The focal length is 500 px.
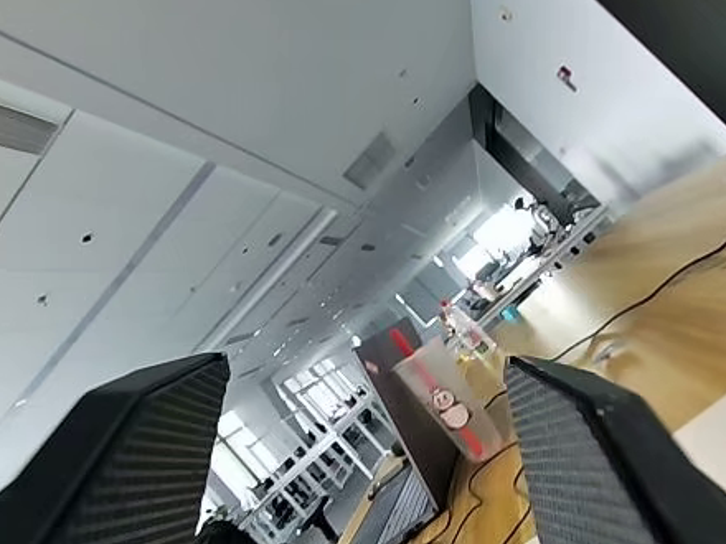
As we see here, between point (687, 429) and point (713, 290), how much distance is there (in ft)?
0.84

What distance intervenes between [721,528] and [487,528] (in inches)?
18.75

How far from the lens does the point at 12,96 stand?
1.90 meters

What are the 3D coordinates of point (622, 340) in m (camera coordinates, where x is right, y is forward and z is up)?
(0.331, 0.620, -0.087)

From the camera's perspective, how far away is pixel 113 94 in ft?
6.85

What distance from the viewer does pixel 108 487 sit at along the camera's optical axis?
60mm

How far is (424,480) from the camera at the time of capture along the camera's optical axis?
1.897ft

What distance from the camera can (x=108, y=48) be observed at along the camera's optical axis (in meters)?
1.97

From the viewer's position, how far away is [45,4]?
1729 millimetres

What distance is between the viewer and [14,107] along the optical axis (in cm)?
193.1

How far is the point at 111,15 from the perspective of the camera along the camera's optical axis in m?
1.90

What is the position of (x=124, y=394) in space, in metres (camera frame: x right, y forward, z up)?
(-0.034, 0.071, -0.018)

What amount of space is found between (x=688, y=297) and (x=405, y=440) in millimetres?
372

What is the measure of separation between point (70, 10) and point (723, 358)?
2.08 metres

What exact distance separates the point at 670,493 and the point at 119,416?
6.9 centimetres

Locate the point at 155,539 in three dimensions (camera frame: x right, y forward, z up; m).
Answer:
(-0.030, 0.068, -0.039)

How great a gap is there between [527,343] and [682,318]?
49.4cm

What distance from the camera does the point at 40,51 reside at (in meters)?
1.81
